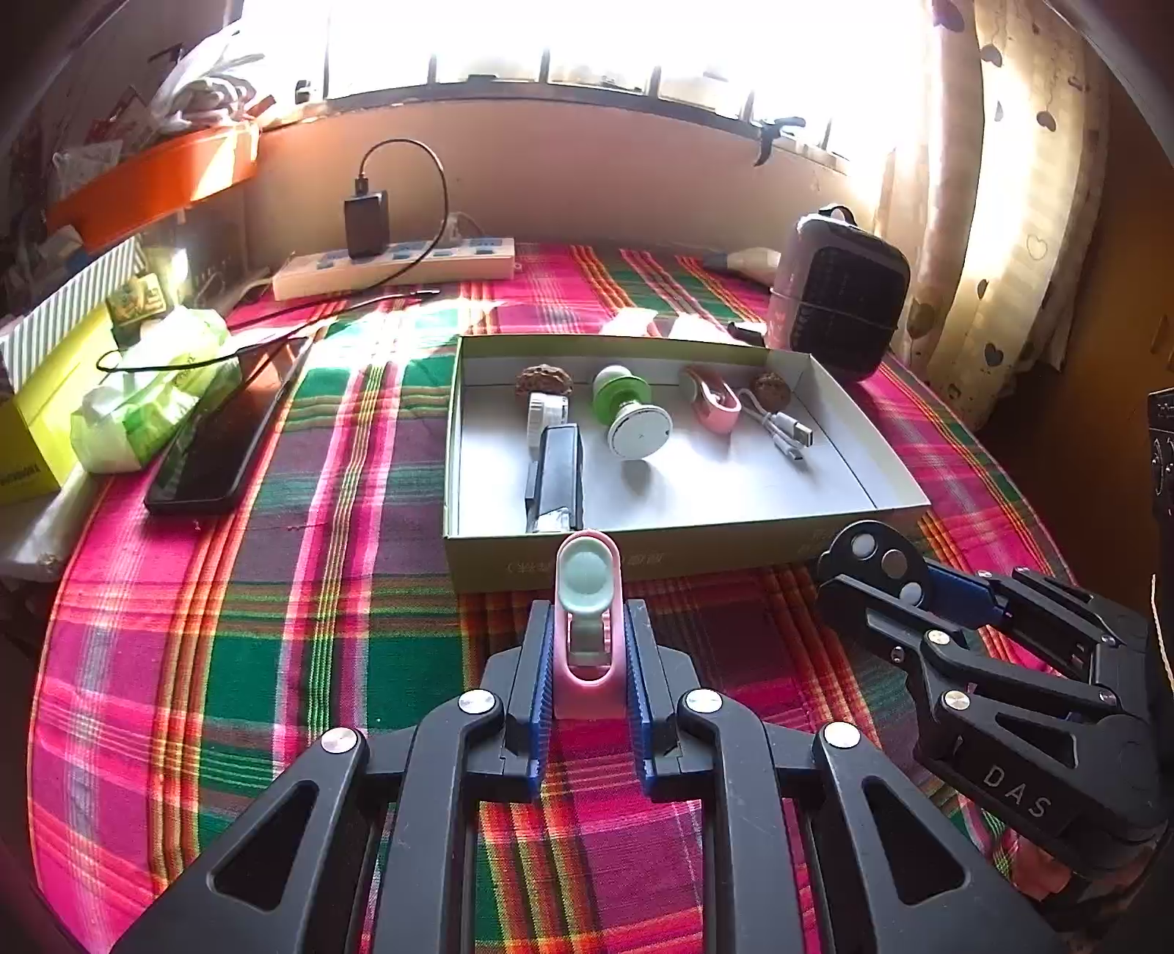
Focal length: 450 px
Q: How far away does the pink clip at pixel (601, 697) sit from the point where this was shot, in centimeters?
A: 9.8
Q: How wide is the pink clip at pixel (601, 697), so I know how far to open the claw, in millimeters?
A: 17
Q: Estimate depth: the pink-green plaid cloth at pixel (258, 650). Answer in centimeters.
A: 13.8
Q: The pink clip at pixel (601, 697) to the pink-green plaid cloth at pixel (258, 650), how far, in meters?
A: 0.141
